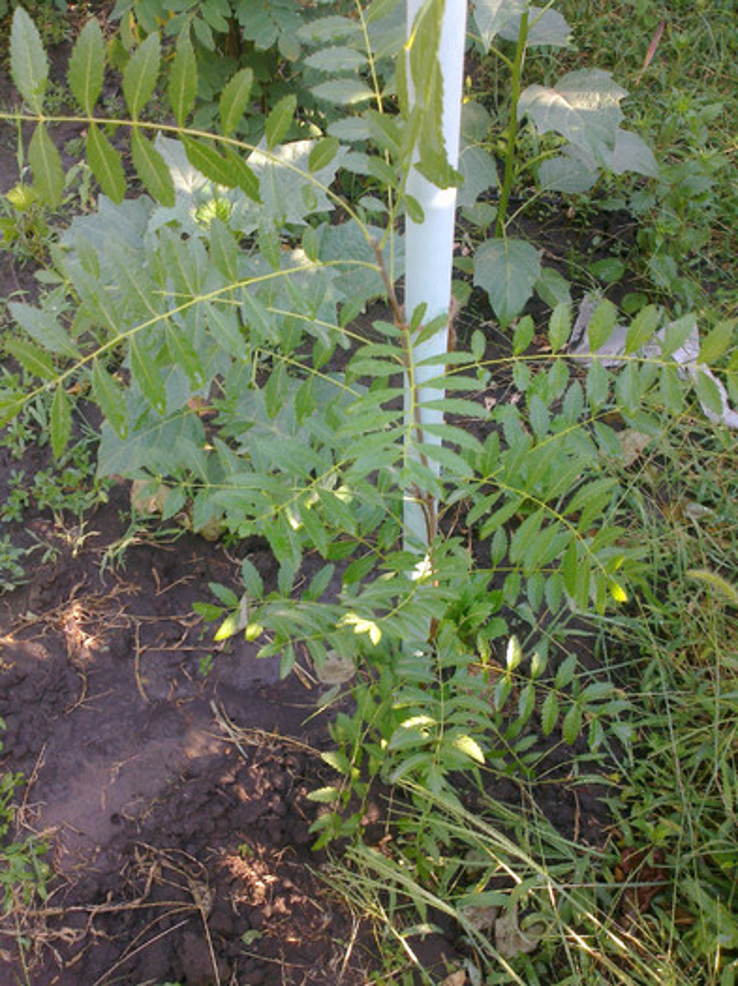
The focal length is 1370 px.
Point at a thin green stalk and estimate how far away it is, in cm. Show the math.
Pixel: (513, 124)
Edges: (500, 235), (526, 10)
Size in the image = √((526 − 500)² + (235 − 10)²) = 226 px
Actual size ≈ 32.0 cm
Distance = focal length × actual size / size in the image = 1370 × 32.0 / 226 = 194.0 cm
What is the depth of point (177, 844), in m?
1.65
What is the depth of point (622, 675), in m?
1.78
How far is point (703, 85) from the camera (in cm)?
247.9
